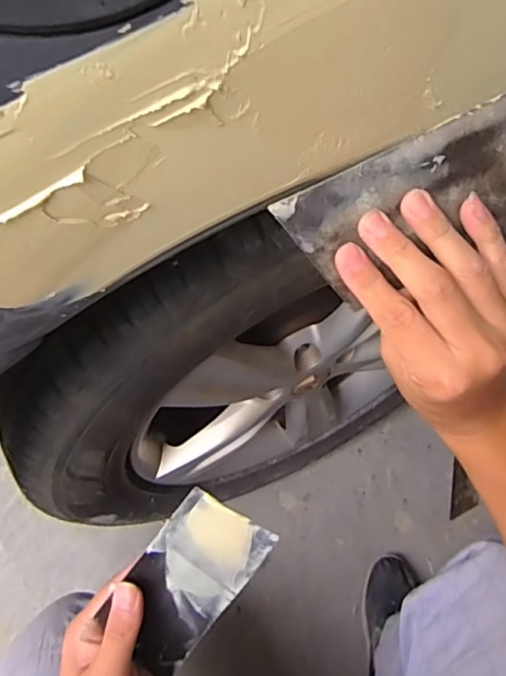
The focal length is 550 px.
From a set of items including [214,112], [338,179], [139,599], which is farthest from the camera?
[139,599]

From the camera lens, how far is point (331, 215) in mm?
280

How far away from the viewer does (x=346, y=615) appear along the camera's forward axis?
85.5cm

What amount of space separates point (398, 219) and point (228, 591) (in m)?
0.274

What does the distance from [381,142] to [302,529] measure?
771mm

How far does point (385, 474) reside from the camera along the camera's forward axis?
967mm

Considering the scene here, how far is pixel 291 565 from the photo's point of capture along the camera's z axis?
0.892 meters

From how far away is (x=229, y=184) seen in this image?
0.241m

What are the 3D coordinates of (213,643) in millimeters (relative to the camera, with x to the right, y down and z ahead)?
(-55, 433, 826)

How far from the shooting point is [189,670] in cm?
80.9

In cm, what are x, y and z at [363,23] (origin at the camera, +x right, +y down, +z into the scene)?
(4.0, -11.5, 19.4)

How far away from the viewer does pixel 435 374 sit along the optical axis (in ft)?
0.937

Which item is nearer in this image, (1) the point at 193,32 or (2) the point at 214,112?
(1) the point at 193,32

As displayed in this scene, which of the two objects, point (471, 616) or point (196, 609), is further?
point (471, 616)

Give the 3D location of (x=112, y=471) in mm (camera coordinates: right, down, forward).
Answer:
(-140, 132, 570)

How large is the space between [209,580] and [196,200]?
268 mm

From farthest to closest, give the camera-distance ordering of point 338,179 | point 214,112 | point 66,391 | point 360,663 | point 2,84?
point 360,663 → point 66,391 → point 338,179 → point 214,112 → point 2,84

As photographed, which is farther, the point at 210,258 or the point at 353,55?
the point at 210,258

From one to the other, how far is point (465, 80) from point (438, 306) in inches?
4.28

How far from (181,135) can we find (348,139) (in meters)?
0.082

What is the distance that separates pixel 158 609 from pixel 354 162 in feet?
1.027

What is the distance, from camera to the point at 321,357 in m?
0.652

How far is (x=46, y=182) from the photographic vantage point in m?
0.203
